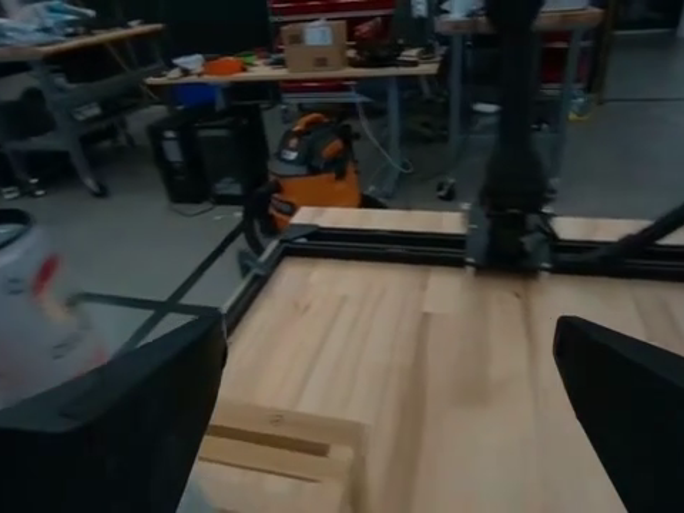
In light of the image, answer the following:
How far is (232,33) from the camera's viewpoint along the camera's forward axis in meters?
3.177

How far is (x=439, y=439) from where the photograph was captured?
459 millimetres

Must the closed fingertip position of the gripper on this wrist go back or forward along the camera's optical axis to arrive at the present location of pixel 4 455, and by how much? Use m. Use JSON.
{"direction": "back", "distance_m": 0.061}

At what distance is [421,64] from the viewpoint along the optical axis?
2.556m

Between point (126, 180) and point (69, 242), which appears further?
point (126, 180)

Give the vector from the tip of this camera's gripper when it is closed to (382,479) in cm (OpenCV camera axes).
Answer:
(2.4, 19.0, 32.0)

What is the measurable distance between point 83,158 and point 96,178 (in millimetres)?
160

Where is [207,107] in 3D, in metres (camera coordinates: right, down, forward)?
(-0.872, -0.967, 3.034)

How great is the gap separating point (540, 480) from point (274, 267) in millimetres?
485

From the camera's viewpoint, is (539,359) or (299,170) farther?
(299,170)

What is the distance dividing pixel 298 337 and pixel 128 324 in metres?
1.671

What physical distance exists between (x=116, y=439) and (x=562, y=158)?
3478mm

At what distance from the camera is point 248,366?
574 millimetres

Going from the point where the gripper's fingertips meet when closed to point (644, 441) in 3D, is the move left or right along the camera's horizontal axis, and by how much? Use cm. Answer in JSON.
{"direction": "right", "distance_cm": 3.8}

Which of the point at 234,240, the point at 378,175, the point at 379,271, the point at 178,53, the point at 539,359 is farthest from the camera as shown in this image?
the point at 178,53

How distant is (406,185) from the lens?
9.469ft

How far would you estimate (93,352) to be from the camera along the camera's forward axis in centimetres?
23.9

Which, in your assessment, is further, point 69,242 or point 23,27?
point 23,27

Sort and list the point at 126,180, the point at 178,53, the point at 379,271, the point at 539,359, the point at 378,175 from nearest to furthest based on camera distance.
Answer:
the point at 539,359, the point at 379,271, the point at 378,175, the point at 178,53, the point at 126,180

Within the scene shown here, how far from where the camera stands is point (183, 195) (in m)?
3.042

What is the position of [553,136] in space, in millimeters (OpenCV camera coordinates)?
(1414, -804, 3018)

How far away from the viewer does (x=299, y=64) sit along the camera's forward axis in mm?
2658

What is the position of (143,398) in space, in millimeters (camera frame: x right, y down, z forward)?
(-30, 22, 71)

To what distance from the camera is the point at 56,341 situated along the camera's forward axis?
0.214 metres

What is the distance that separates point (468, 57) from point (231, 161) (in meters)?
1.651

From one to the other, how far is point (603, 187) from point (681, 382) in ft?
10.015

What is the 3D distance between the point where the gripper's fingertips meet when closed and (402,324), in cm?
51.5
